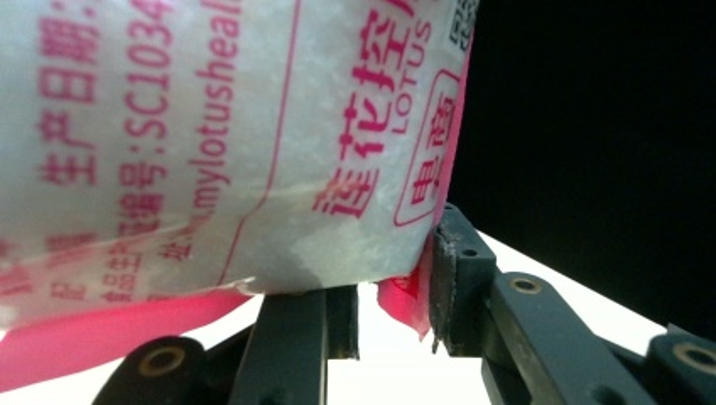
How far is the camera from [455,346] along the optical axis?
80 millimetres

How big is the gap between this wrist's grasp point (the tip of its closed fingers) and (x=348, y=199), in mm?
52

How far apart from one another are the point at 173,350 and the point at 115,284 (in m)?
0.01

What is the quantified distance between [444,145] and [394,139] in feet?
0.05

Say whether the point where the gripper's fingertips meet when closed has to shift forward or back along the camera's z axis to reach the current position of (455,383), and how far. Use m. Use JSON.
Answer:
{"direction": "forward", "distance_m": 0.077}

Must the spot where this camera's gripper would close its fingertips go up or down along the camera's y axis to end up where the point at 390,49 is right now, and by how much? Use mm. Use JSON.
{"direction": "up", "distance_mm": 30}

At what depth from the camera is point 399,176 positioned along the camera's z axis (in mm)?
67

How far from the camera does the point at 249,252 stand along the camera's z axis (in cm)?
6.2

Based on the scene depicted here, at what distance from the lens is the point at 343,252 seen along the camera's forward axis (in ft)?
0.23

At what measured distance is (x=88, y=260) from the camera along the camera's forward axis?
5.2 centimetres

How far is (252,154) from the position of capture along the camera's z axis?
0.05 metres

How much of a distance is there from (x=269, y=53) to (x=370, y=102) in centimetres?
1.7

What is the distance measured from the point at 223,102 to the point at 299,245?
0.092 feet

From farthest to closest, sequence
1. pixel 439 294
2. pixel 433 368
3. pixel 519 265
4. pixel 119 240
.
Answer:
pixel 519 265 → pixel 433 368 → pixel 439 294 → pixel 119 240

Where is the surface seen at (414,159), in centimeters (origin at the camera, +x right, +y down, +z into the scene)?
(1.0, -0.8, 6.7)

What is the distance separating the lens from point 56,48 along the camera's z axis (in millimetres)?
40

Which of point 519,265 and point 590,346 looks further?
point 519,265

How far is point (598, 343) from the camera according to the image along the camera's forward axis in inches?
2.20

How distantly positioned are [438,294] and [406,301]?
1.3 centimetres

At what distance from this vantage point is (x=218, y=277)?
0.06 m

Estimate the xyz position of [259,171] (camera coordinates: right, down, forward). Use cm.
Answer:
(-1.4, -0.5, 5.3)

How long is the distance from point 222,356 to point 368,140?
0.04 metres

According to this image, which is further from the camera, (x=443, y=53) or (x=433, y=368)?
(x=433, y=368)

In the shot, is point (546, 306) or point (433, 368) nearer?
point (546, 306)

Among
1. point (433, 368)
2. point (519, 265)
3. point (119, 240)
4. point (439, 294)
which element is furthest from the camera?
point (519, 265)

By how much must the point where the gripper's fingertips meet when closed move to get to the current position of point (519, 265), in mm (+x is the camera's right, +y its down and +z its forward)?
(122, 44, 186)

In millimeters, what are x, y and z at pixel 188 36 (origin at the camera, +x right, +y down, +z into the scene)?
(-20, -19, 43)
